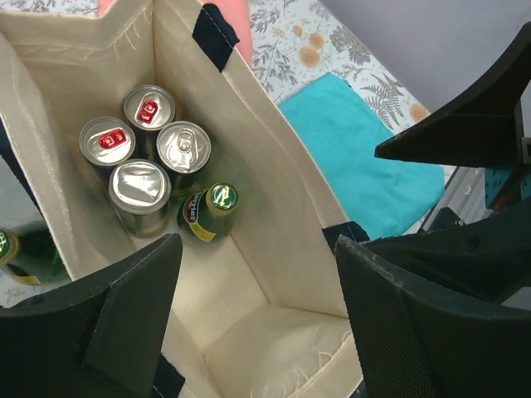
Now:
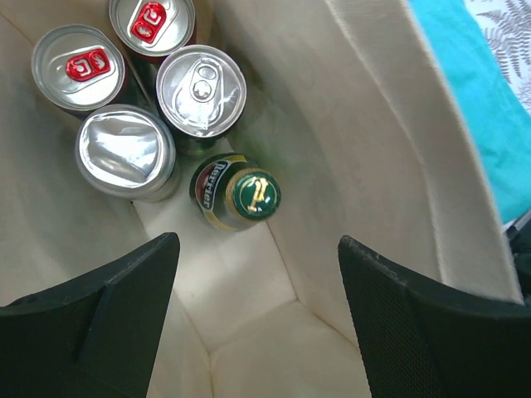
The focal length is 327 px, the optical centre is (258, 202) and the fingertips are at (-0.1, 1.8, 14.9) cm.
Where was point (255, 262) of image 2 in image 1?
[230, 276]
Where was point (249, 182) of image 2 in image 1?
[218, 188]
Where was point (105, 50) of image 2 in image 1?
[122, 130]
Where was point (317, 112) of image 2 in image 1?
[248, 154]
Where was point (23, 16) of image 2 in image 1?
[71, 115]
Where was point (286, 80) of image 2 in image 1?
[229, 137]
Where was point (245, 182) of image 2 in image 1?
[216, 189]
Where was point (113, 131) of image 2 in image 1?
[133, 173]
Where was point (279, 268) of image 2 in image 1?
[250, 279]
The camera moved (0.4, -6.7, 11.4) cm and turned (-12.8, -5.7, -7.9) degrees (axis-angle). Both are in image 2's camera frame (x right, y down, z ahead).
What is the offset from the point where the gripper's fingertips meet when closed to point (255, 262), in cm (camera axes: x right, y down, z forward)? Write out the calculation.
Match in image 1: (230, 276)
Lens distortion: small
With the camera's turn undone = (230, 276) rotated by (12.8, 5.7, 7.9) degrees = (258, 200)
Shift in y = 200 − 262 = -62 px
Pixels from centre = 200 − 202 = -2 px
Depth = (focal length × move down − pixels from centre × move ahead) / shift = (327 × (-6.7) − (-2) × 11.4) / (-62) = (-2190.9 − (-22.8)) / (-62) = -2168.1 / (-62) = 35.0 cm
Right of the camera = (x − centre x) × depth / focal length = (255 − 258) × 35.0 / 327 = -0.3 cm
Down from the camera = (y − centre y) × depth / focal length = (262 − 202) × 35.0 / 327 = 6.4 cm
Offset = (right, down, depth) − fingertips = (-0.3, 6.4, 35.0) − (-0.1, 1.8, 14.9) = (-0.2, 4.6, 20.1) cm
If I closed now, would that point be between the fingertips? no
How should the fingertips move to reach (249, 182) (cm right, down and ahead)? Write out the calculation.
Match in image 1: (218, 188)
Lens distortion: small
With the camera's turn undone = (218, 188) rotated by (12.8, 5.7, 7.9) degrees = (257, 110)
Shift in y = 110 − 182 = -72 px
Pixels from centre = 110 − 202 = -92 px
Depth = (focal length × move down − pixels from centre × move ahead) / shift = (327 × (-6.7) − (-92) × 11.4) / (-72) = (-2190.9 − (-1048.8)) / (-72) = -1142.1 / (-72) = 15.9 cm
Right of the camera = (x − centre x) × depth / focal length = (249 − 258) × 15.9 / 327 = -0.4 cm
Down from the camera = (y − centre y) × depth / focal length = (182 − 202) × 15.9 / 327 = -1.0 cm
Offset = (right, down, depth) − fingertips = (-0.4, -1.0, 15.9) − (-0.1, 1.8, 14.9) = (-0.3, -2.8, 1.0) cm
If I closed now, would that point be between the fingertips? no
